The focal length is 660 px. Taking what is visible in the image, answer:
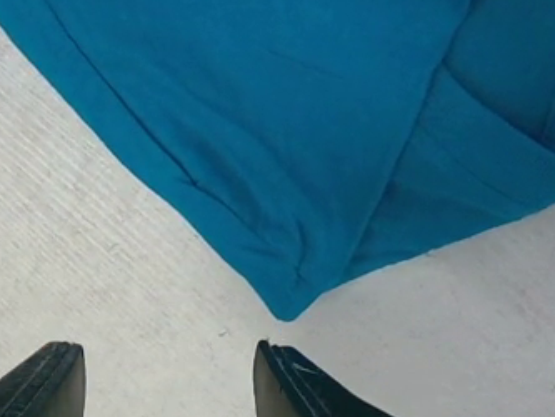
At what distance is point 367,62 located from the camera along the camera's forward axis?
0.20 meters

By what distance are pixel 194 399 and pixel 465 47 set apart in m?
0.17

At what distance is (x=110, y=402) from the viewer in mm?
291

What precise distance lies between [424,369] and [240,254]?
0.257ft

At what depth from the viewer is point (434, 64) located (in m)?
0.20

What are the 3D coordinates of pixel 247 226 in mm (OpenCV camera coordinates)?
(-11, 6, 232)

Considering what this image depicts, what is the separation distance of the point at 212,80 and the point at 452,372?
0.13m

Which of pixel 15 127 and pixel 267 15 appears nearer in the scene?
pixel 267 15

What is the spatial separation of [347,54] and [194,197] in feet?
0.23

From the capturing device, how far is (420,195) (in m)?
0.21

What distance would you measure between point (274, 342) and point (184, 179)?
0.07 meters

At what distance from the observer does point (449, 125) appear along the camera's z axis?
20.2cm

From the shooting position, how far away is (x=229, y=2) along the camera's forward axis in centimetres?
20.1

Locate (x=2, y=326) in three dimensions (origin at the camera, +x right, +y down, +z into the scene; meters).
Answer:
(-0.128, 0.054, 0.288)

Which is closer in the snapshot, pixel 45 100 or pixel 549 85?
pixel 549 85

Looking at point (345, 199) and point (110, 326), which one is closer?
point (345, 199)

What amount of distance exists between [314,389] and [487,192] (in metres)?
0.12

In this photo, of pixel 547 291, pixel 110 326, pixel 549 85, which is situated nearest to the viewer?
pixel 549 85

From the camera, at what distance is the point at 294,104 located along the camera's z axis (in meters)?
0.21

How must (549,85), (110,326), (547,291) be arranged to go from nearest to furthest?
(549,85) → (547,291) → (110,326)

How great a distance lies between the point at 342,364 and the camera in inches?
9.89

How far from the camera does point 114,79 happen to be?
8.60 inches

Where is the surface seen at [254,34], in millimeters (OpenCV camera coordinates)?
(-8, -52, 203)
